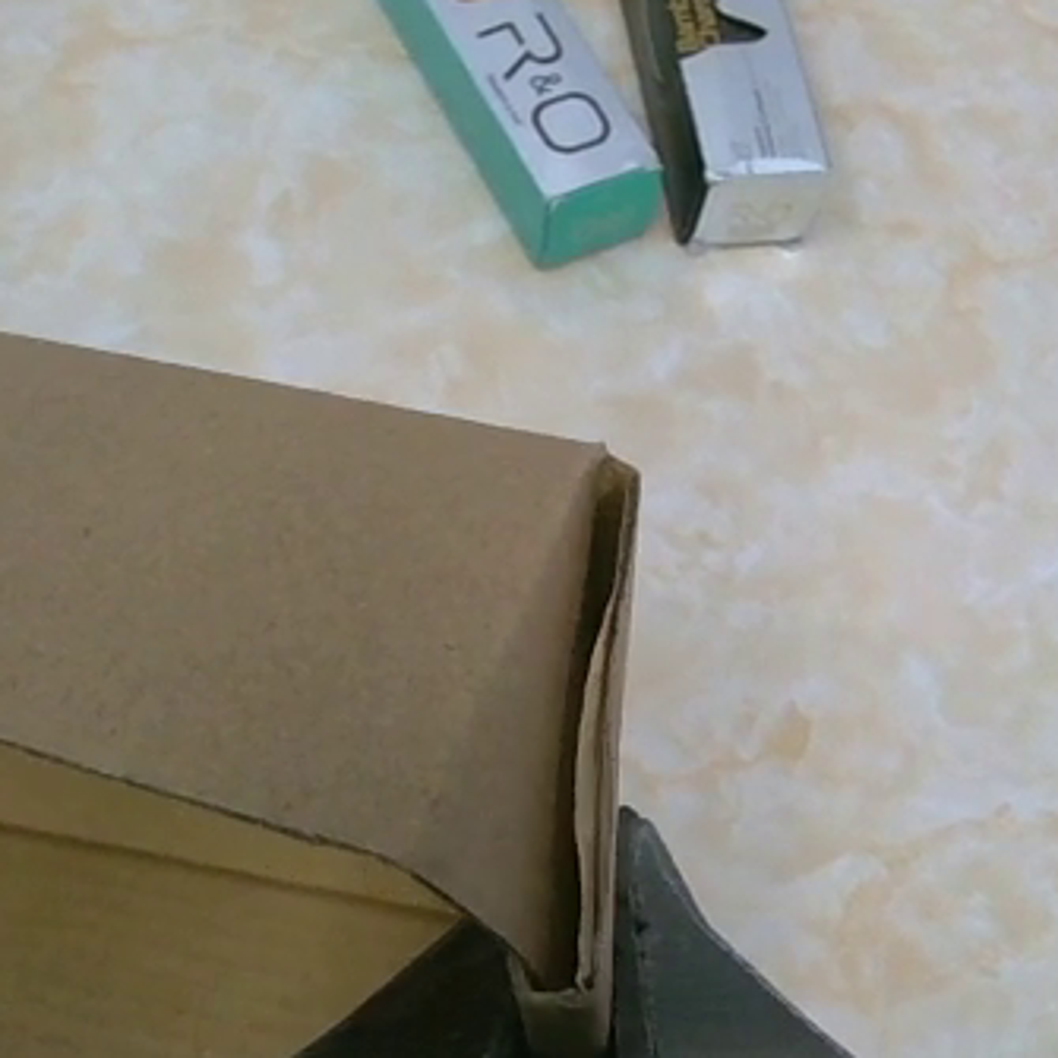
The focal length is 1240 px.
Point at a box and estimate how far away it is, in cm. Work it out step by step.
Pixel: (727, 96)
Endpoints: (641, 88), (798, 53)
Span in pixels = √((798 - 641)² + (88 - 53)²) = 161 px
Physical span ≈ 6.1 cm
Depth = focal length × physical span / span in pixels = 1240 × 6.1 / 161 = 47.0 cm
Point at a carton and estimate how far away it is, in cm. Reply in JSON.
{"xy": [83, 705], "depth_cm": 10.0}
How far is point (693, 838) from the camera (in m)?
0.405
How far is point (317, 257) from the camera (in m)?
0.454
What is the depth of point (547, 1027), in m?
0.088
